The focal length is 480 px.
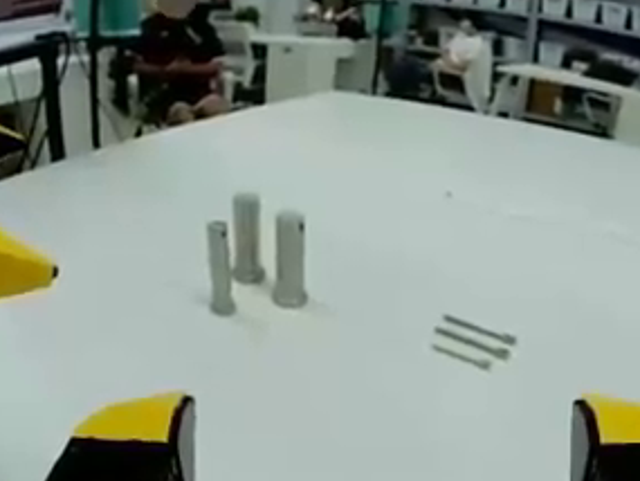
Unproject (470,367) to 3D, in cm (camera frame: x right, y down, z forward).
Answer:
(9.0, 7.9, 27.3)

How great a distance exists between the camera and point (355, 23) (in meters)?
4.20

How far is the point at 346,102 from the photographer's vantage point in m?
1.05

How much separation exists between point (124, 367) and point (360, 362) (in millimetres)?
141

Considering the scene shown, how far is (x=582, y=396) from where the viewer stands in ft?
0.80

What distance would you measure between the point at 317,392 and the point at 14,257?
0.17 m

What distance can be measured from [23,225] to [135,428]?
376mm

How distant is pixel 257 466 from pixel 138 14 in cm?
192.8

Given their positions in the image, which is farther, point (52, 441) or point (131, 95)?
point (131, 95)

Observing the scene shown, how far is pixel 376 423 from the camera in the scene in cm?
23.4

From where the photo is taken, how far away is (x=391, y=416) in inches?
9.37

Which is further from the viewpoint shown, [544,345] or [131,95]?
[131,95]

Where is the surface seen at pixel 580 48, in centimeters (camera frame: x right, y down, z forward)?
(293.7, -213.2, 446.2)

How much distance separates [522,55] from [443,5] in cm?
116.3

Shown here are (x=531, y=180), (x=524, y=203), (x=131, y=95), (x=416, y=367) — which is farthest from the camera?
(x=131, y=95)

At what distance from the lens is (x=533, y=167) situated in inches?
26.38

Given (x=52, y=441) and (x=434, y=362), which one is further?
(x=434, y=362)

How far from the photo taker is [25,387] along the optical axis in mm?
228

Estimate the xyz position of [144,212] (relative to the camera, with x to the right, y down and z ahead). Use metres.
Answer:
(-0.178, -0.025, 0.458)

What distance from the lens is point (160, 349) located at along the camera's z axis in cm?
27.8

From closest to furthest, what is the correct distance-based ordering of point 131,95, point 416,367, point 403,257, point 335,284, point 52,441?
point 52,441
point 416,367
point 335,284
point 403,257
point 131,95

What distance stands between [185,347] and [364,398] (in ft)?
0.37

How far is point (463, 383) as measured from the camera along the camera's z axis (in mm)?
261
